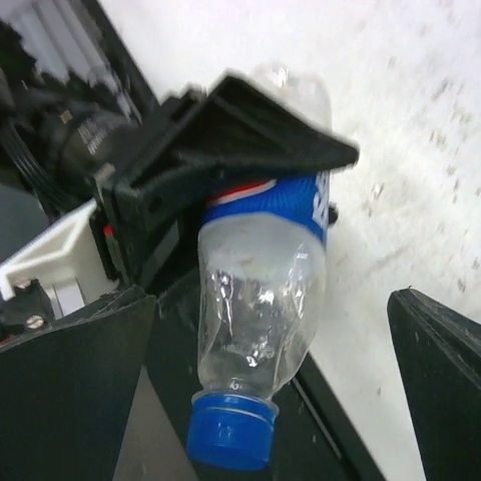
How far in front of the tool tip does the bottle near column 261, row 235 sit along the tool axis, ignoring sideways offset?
To be level with the bottle near column 261, row 235, the gripper must still advance 40mm.
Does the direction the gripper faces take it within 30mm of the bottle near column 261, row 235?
yes
